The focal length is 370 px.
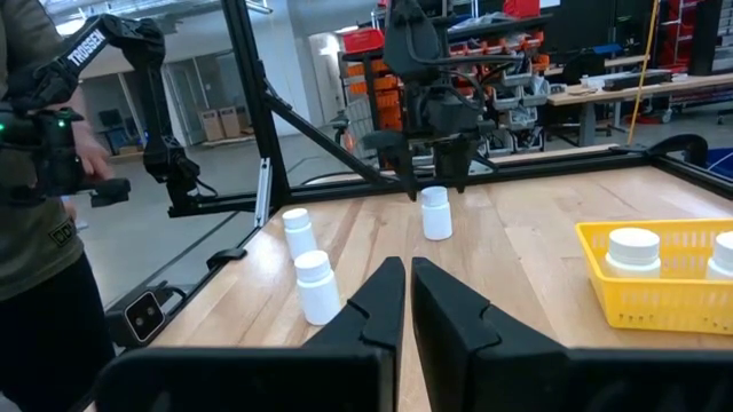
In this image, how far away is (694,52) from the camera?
214.2 cm

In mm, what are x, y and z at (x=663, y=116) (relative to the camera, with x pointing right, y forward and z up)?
(2973, 3683, 918)

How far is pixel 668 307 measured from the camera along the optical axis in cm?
29.8

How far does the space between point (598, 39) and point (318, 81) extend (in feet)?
9.79

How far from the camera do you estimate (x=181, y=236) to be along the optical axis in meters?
2.97

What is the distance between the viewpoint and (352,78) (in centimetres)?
263.4

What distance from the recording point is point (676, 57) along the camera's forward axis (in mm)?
3096

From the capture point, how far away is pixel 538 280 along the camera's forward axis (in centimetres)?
40.4

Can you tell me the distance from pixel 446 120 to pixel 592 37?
3.58 m

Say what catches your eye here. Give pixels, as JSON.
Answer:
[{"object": "person", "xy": [29, 179]}]

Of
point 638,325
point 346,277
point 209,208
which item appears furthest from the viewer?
point 209,208

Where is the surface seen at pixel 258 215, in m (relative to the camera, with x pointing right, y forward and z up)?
(-0.212, 0.722, -0.016)

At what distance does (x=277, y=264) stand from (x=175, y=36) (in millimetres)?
5117

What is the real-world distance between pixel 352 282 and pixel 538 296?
0.703ft

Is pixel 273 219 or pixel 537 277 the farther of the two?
pixel 273 219

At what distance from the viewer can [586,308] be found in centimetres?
35.0

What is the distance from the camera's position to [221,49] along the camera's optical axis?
462.8cm
